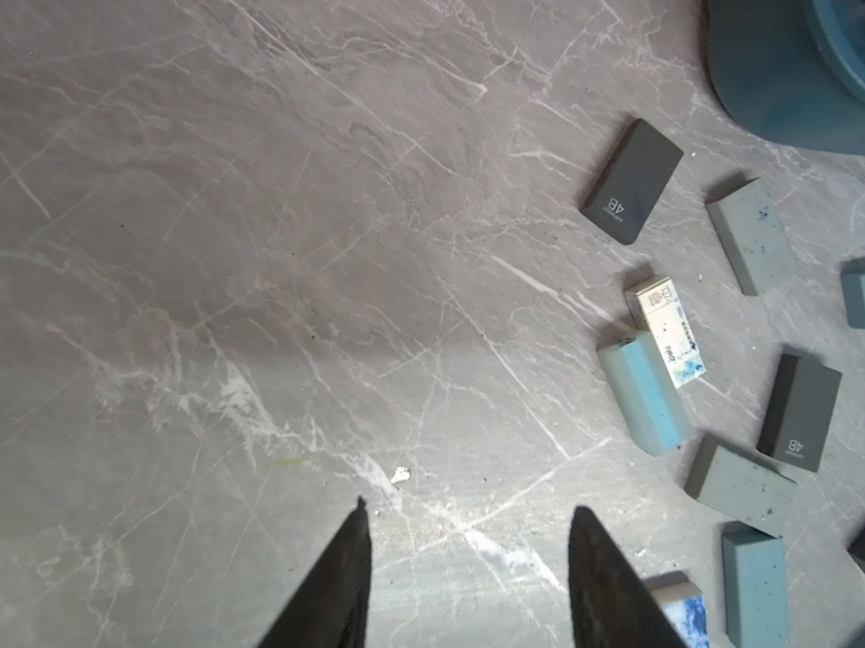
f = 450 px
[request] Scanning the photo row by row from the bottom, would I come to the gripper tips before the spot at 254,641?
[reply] No.
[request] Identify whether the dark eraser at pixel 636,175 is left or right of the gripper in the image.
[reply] Right.
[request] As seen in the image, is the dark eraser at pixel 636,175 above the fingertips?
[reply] Yes.
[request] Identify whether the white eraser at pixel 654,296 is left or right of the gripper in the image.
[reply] Right.
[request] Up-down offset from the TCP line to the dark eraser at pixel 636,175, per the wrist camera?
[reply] 40 millimeters up.
